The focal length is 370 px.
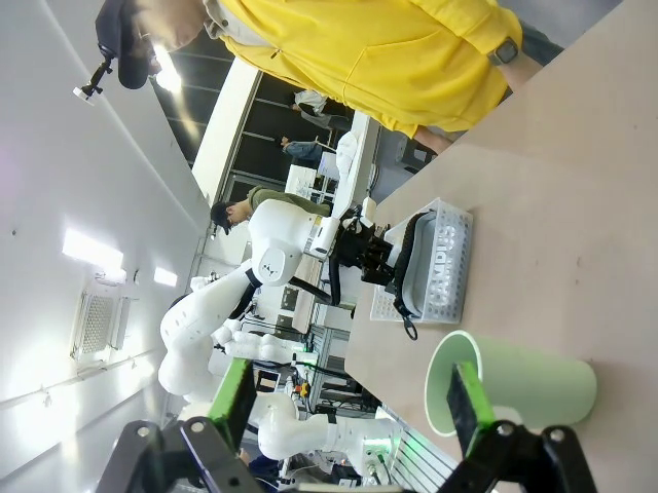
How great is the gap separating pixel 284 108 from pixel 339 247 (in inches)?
231.93

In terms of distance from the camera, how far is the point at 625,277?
27.3 cm

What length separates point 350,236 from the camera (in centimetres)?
72.0

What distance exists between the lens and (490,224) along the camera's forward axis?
55.0cm

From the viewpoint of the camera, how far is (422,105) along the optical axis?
70.1 centimetres

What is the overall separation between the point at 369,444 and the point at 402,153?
2367 millimetres

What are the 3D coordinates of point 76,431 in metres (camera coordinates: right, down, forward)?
(-2.149, 1.504, 2.383)

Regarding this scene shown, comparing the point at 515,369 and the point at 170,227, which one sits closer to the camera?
the point at 515,369

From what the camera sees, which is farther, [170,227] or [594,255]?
[170,227]

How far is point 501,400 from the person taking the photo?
0.808 ft

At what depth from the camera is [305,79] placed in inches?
29.05

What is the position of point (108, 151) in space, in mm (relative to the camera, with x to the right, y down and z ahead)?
(-1663, -779, 2381)

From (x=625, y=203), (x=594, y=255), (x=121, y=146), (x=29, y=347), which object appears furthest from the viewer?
(x=121, y=146)

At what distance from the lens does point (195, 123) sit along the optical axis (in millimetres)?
5423

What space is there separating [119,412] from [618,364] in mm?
4240

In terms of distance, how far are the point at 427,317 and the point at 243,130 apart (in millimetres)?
6052

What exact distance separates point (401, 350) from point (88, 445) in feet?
10.909

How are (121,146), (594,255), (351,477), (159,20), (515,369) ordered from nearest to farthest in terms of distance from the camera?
(515,369), (594,255), (159,20), (351,477), (121,146)

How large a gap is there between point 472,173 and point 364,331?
622 mm

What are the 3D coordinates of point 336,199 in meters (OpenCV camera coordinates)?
(0.045, -0.350, 2.334)

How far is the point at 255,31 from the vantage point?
609 millimetres

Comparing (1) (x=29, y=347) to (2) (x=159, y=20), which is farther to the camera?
(1) (x=29, y=347)

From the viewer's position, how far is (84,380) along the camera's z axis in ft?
7.946
